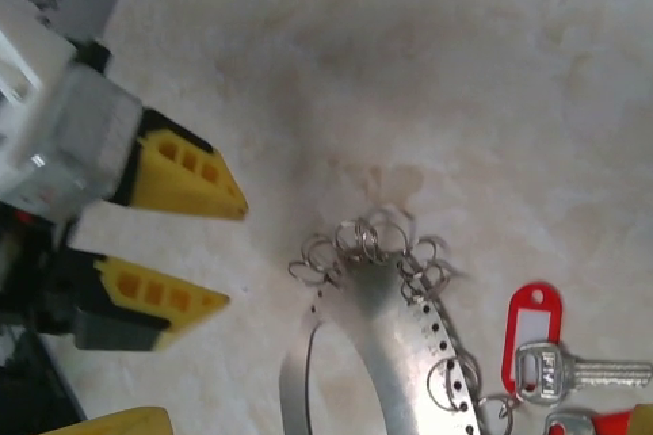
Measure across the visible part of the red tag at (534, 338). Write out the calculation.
Real span ≈ 2.3 cm
Opposite edges: (505, 335), (559, 341)
Span in the image = √((559 - 505)² + (341 - 335)²) = 54 px
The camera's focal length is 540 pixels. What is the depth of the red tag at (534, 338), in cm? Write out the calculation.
Distance from the camera = focal length × real span / span in the image = 540 × 2.3 / 54 = 23.0 cm
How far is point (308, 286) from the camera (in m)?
0.31
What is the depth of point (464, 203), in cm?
26.1
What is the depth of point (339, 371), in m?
0.28
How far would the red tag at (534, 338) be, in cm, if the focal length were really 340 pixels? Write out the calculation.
Distance from the camera = focal length × real span / span in the image = 340 × 2.3 / 54 = 14.5 cm
